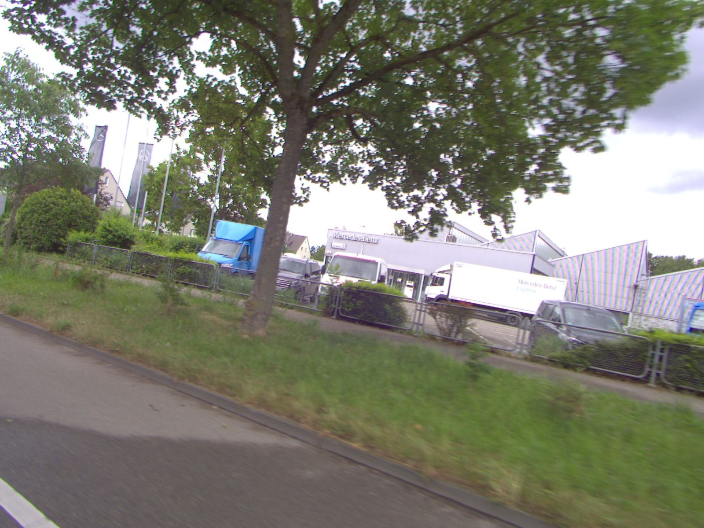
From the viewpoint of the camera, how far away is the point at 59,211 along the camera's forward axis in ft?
67.4

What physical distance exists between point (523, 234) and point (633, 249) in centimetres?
945

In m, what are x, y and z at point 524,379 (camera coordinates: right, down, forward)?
(2.44, 1.58, 6.12)

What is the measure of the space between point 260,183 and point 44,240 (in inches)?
625

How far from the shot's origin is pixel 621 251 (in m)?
39.0

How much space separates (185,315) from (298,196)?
385 cm

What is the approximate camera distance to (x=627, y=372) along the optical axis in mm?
8722

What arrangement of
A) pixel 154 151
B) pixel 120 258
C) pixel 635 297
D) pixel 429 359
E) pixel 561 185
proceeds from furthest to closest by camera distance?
pixel 635 297
pixel 154 151
pixel 120 258
pixel 429 359
pixel 561 185

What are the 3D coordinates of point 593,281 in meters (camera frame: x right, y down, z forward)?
(22.19, 1.56, 39.98)

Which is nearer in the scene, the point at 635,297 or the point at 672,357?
the point at 672,357

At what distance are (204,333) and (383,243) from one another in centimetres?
3515

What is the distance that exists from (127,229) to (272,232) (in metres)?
14.8

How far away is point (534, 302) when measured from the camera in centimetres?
2871

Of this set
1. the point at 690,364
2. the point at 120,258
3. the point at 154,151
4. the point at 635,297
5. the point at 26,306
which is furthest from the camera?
the point at 635,297

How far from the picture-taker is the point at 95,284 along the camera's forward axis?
360 inches

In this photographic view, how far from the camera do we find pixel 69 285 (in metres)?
9.90

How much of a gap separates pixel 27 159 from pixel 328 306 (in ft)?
31.5

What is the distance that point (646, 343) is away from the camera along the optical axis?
8533 mm

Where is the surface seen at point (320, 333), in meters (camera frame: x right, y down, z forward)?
(-0.61, 1.29, 8.34)

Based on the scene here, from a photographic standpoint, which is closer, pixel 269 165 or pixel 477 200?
pixel 477 200

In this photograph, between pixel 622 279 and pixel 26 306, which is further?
pixel 622 279

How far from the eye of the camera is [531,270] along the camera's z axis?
111ft

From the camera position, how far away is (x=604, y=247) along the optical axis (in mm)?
39661
